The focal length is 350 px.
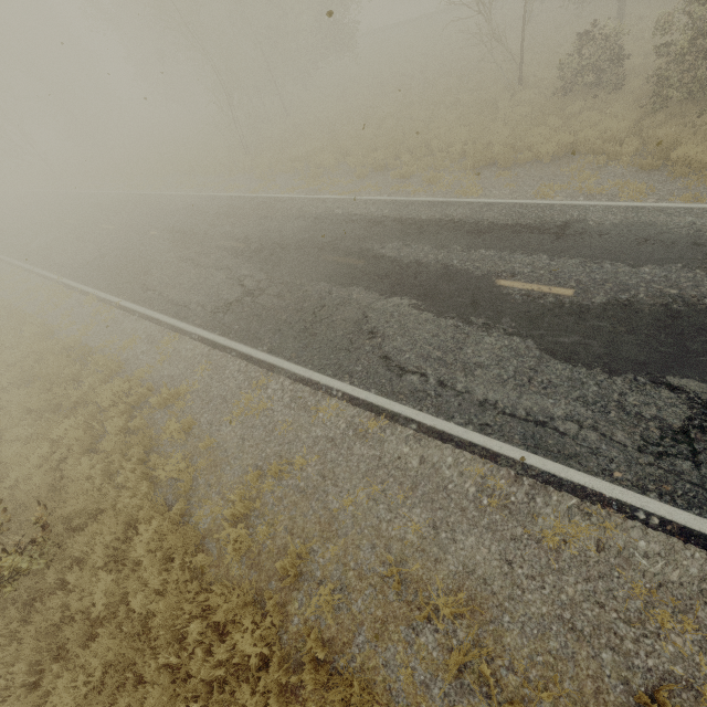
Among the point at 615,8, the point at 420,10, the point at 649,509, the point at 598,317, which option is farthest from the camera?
the point at 420,10

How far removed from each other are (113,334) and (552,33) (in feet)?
87.8

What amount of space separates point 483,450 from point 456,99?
17.5 metres

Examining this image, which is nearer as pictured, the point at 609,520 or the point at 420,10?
the point at 609,520

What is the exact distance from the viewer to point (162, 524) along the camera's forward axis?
19.7 ft

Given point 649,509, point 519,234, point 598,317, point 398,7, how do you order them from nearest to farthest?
point 649,509 < point 598,317 < point 519,234 < point 398,7

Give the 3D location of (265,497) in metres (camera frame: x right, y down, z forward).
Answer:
(-1.52, 2.50, 6.13)

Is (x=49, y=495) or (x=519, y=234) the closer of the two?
(x=49, y=495)

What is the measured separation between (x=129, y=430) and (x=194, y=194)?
46.5 feet

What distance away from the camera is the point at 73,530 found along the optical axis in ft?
22.9

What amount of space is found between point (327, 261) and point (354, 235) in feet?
4.37

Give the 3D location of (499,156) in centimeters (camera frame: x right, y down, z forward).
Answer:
(476, -641, 1150)

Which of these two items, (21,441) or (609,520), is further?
(21,441)

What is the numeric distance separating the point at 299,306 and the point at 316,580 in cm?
608

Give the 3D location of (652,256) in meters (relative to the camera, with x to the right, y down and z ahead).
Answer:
(5.94, -1.92, 7.03)

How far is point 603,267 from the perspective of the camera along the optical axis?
717cm

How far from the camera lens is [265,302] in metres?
9.68

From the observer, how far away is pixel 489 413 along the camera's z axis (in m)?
5.84

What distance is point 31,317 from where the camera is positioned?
1290 cm

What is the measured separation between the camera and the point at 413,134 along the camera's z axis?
46.6ft

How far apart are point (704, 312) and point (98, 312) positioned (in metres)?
16.3
